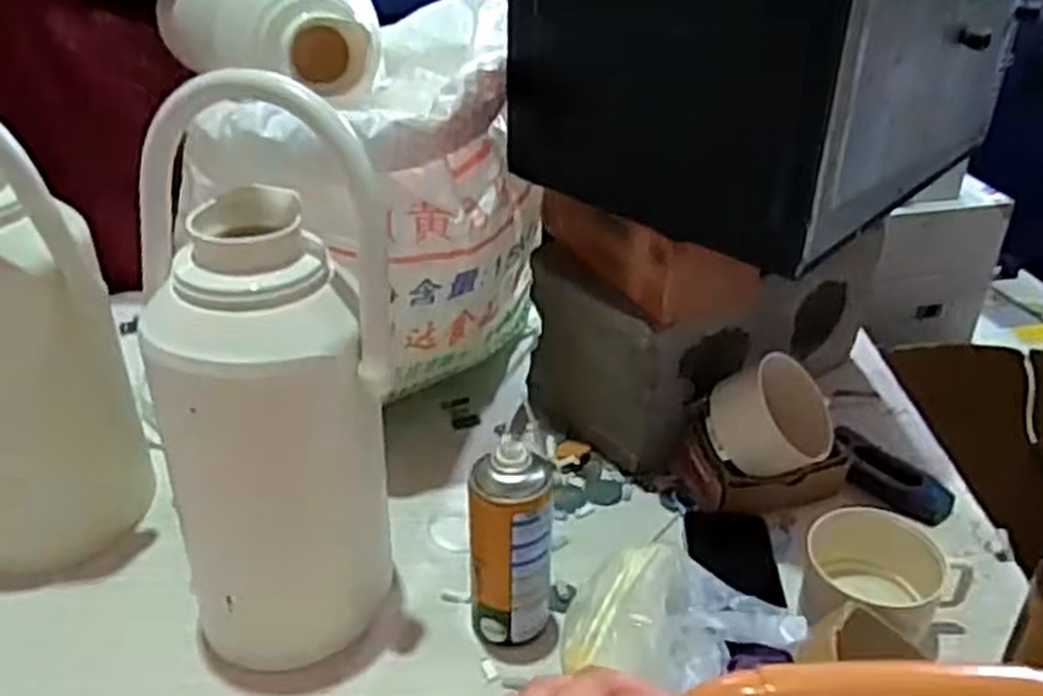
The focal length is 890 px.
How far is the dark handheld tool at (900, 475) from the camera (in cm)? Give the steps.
Edges: (836, 443), (952, 510)
Real span parallel to the image plane ≈ 13.8 cm
Span in pixels = √((952 - 836)² + (510 - 443)²) = 134 px
Distance from the camera = focal length · real span / span in pixels = 890 · 13.8 / 134 = 91.7 cm
